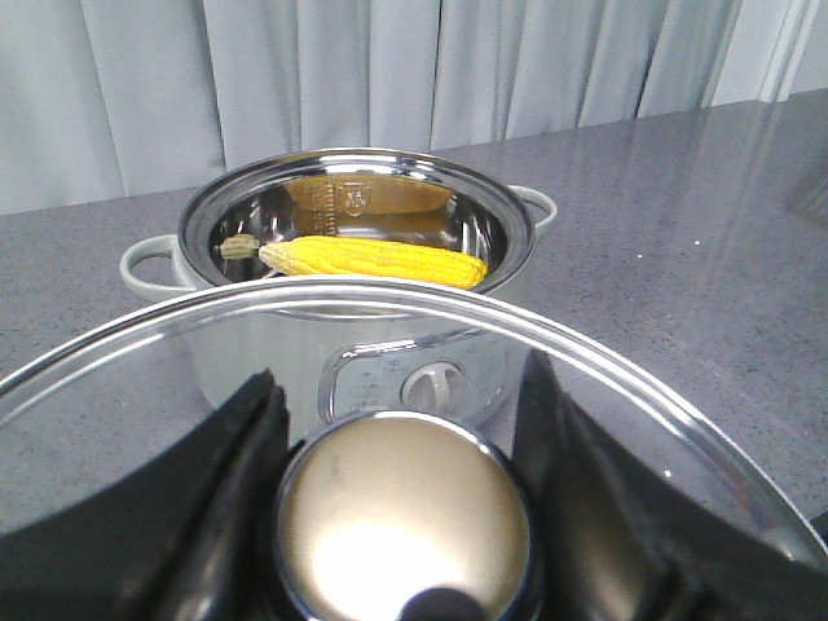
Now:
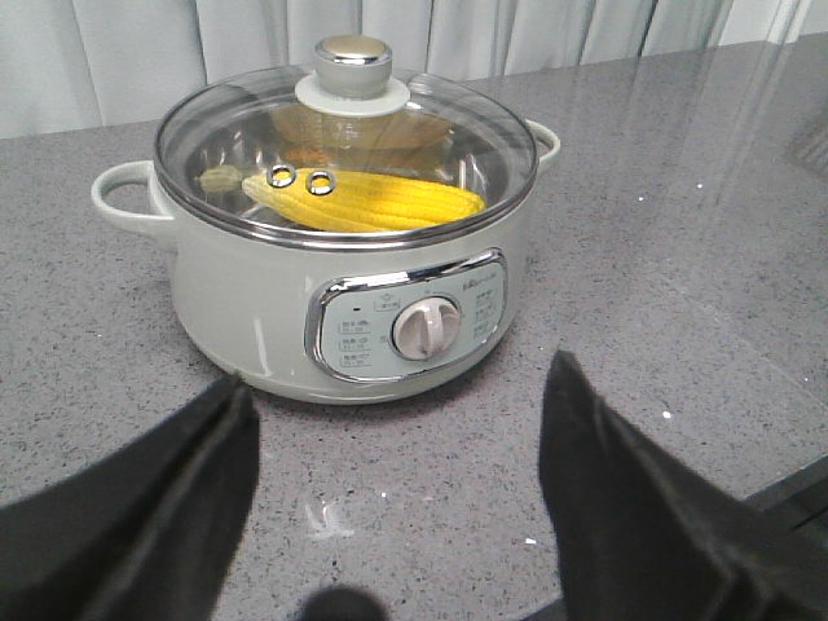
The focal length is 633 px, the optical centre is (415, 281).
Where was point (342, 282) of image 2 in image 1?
[353, 349]
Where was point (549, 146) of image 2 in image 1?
[547, 212]
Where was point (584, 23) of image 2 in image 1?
[580, 89]
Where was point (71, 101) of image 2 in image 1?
[97, 175]
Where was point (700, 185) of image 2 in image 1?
[698, 242]
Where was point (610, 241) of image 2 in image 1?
[611, 298]
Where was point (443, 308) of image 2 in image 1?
[448, 372]
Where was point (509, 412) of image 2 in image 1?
hidden
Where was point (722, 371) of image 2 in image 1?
[724, 427]
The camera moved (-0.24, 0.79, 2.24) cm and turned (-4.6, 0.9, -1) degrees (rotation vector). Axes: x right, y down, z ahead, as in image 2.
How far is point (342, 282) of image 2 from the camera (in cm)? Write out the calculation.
Same point in image 1: (353, 349)
Lens distortion: small
Without the rotation = (353, 349) rotated by (4.6, -0.9, 1) degrees = (343, 297)
Shift in y = 297 - 282 = 15 px
Pixels from centre = 297 - 281 = 16 px
Depth = (focal length × move down - pixels from centre × move ahead) / shift = (633 × 0.79 - 16 × 2.24) / 15 = (500.07 - 35.84) / 15 = 464.23 / 15 = 30.9 cm
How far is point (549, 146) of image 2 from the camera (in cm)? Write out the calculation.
Same point in image 1: (547, 212)
Lens distortion: small
Without the rotation = (547, 212) rotated by (4.6, -0.9, 1) degrees = (540, 163)
Shift in y = 163 - 146 = 17 px
Pixels from centre = 163 - 281 = -118 px
Depth = (focal length × move down - pixels from centre × move ahead) / shift = (633 × 0.79 - (-118) × 2.24) / 17 = (500.07 - (-264.32)) / 17 = 764.39 / 17 = 45.0 cm
